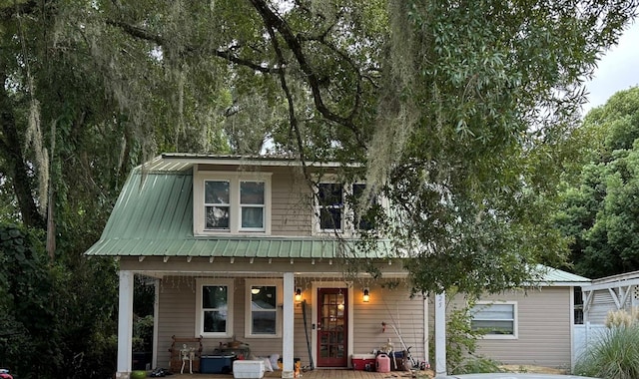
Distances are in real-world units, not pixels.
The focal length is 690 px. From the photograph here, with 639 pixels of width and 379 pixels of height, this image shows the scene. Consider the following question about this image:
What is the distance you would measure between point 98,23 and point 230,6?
1.85 metres

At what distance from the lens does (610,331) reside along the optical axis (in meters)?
12.7

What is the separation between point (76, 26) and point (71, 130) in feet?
18.6

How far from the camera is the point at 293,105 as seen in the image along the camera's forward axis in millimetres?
9859

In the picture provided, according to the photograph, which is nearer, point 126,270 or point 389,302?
point 126,270

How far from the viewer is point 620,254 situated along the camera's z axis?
25.2m

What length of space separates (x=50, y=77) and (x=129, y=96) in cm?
156

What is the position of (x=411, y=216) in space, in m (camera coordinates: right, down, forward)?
(1.23, 0.36, 9.12)

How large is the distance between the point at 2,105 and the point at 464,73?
13870 mm

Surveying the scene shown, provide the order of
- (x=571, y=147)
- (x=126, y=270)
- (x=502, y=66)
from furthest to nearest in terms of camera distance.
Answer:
(x=126, y=270) → (x=571, y=147) → (x=502, y=66)

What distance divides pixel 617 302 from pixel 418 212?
1091cm

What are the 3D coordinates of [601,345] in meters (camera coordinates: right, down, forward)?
(5.06, 2.81, 12.32)

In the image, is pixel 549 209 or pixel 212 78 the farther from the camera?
pixel 212 78

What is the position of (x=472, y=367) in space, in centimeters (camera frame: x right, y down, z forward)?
(299, 347, 1338)

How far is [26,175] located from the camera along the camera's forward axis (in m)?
17.7

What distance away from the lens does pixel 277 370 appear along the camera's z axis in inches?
562

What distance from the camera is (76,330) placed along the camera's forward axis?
1422 centimetres

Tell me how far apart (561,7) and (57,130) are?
34.3ft

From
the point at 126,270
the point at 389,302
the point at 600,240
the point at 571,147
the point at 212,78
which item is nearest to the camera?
the point at 571,147

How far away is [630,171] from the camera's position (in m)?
25.0

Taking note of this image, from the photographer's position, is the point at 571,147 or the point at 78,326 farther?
the point at 78,326

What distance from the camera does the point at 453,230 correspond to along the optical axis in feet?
28.6

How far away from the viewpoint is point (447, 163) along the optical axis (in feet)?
24.2
